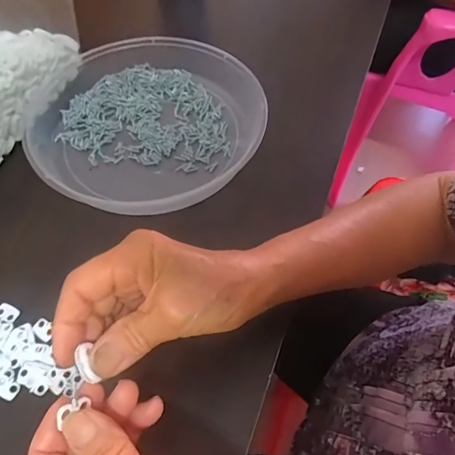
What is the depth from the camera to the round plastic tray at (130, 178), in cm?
41.9
